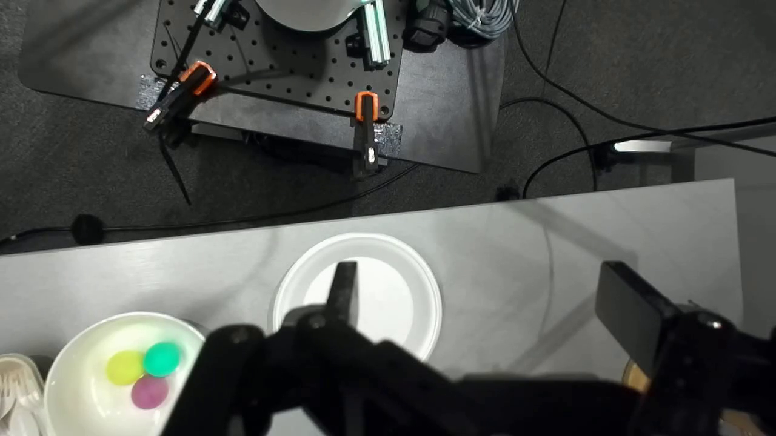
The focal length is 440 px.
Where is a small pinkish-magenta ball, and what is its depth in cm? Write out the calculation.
Location: (150, 392)
Edges: (146, 409), (152, 376)
Size in pixels = √((152 - 146)² + (409 - 376)²) = 34 px
True size ≈ 3.6 cm
Depth = focal length · true size / size in pixels = 440 · 3.6 / 34 = 46.6 cm
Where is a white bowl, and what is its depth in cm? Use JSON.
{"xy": [76, 388], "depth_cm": 49.4}
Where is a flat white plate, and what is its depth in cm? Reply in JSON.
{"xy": [388, 303], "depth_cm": 61.1}
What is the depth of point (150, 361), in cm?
51.2
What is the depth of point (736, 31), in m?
1.701
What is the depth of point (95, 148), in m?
1.249
